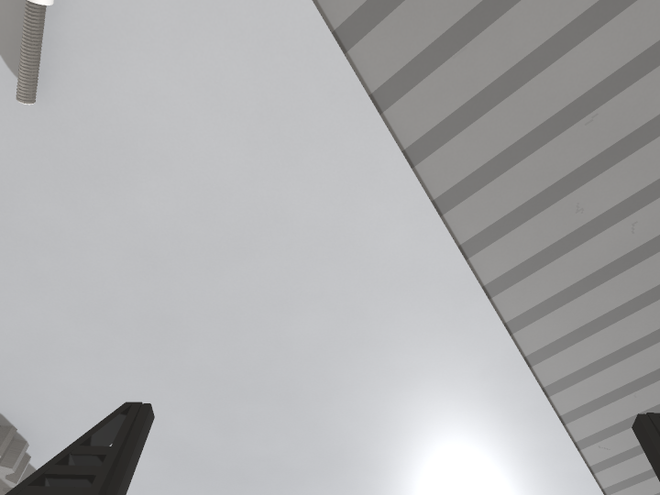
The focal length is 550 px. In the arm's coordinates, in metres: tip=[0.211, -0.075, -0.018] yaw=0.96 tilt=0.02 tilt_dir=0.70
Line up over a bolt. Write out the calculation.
Bolt: at (31, 49)
Where the gripper would land: (371, 230)
Error right in the image ≈ -0.092 m
Error up in the image ≈ 0.060 m
Image right, in the arm's axes = (cos(yaw), sin(yaw)) = (cos(0.96), sin(0.96)) = (0.574, 0.819)
Image up, in the arm's axes = (-sin(yaw), cos(yaw)) = (-0.819, 0.574)
Move = error right * image right + error up * image up = -0.092 * (0.574, 0.819) + 0.060 * (-0.819, 0.574) = (-0.102, -0.041) m
Goal = tip + move = (0.211, -0.075) + (-0.102, -0.041) = (0.109, -0.116) m
Length of the move = sqrt((-0.102)^2 + (-0.041)^2) = 0.110 m
Lined up before moving (within 0.02 m)? 0.110 >= 0.02, so no
